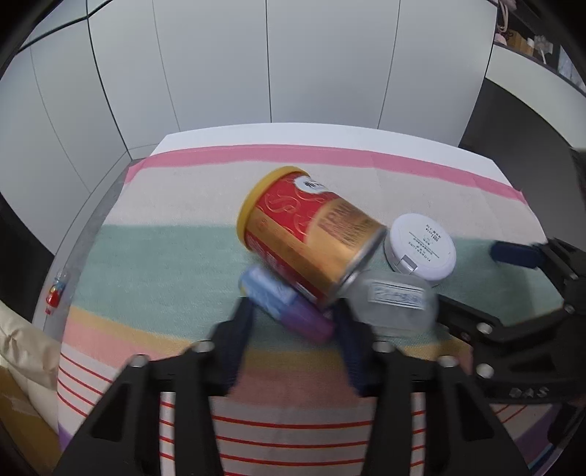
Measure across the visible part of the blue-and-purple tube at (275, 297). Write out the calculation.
Actual span ~ 5.8 cm
Edges: (243, 272), (329, 339)
Span in the image = sqrt((329 - 243)**2 + (339 - 272)**2) = 109 px
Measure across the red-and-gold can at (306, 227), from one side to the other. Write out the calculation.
Actual span ~ 4.7 cm
Edges: (275, 271), (333, 192)
Span in the image = sqrt((333 - 275)**2 + (271 - 192)**2) = 98 px
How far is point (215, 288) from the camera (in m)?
0.134
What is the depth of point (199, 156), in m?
0.216
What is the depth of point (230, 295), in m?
0.131
